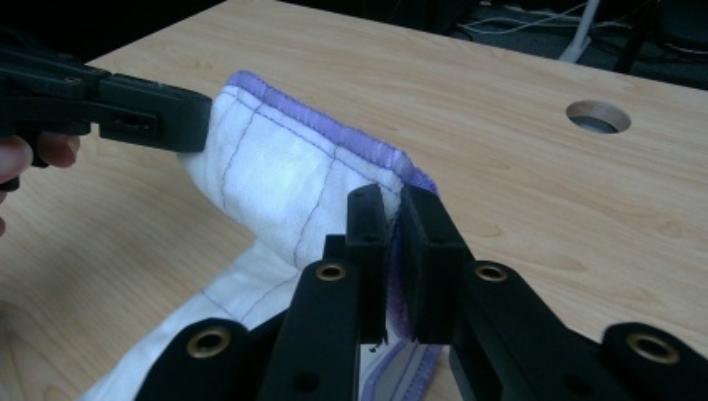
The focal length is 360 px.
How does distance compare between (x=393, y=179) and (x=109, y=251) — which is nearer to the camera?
(x=393, y=179)

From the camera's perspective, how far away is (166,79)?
415mm

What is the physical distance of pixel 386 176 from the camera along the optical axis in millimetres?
92

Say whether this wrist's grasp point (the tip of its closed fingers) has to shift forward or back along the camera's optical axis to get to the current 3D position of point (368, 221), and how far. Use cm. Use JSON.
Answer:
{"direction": "back", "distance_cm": 3.1}

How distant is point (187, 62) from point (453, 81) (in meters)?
0.315

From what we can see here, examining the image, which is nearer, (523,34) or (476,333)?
(476,333)

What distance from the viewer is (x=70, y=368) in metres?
0.197

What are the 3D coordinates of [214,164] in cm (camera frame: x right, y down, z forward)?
(-5.7, -1.5, 14.8)

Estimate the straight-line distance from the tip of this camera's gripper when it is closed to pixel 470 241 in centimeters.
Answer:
14.0

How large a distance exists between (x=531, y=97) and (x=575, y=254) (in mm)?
176

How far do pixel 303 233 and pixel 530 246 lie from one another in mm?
175

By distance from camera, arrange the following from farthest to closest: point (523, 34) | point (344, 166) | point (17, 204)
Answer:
1. point (523, 34)
2. point (17, 204)
3. point (344, 166)

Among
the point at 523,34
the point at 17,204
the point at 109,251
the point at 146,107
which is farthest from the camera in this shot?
the point at 523,34

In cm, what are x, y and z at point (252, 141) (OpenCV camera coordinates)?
(-3.8, -2.2, 13.7)

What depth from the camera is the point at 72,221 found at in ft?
0.894

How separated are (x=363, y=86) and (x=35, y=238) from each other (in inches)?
11.92

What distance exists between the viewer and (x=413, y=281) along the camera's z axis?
0.260 ft

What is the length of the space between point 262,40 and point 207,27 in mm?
108

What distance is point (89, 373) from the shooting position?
0.636 feet

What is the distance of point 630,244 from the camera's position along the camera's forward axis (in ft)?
0.735

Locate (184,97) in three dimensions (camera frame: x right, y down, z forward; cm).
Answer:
(-6.8, -4.1, 14.5)

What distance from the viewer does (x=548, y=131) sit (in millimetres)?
304

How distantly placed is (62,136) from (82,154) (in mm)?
216

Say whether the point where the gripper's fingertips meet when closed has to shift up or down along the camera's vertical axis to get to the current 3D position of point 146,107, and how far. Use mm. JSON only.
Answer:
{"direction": "up", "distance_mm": 43}

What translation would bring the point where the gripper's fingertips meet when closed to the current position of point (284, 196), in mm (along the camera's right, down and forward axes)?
(-31, -8, 6)

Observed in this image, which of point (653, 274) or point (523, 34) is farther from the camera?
point (523, 34)

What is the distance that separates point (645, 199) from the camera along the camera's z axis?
0.811ft
